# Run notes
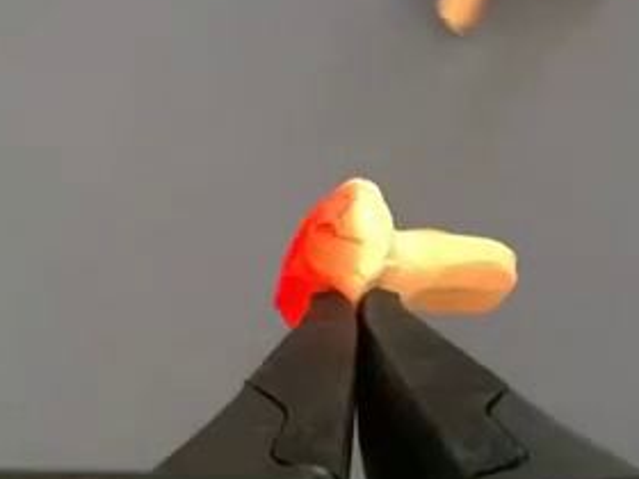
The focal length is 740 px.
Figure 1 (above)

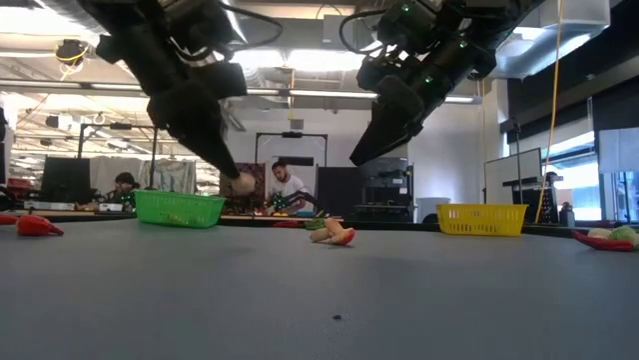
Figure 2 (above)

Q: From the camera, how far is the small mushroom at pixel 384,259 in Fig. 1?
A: 112 mm
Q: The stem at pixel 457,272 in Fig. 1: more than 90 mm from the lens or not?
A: yes
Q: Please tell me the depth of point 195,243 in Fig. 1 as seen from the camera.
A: 191 mm
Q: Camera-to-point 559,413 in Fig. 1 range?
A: 177 mm
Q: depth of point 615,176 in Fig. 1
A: 191 mm
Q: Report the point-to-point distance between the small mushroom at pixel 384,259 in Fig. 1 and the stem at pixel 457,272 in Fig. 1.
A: 14 mm
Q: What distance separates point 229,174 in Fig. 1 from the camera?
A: 196 mm
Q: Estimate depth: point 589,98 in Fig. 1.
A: 197 mm
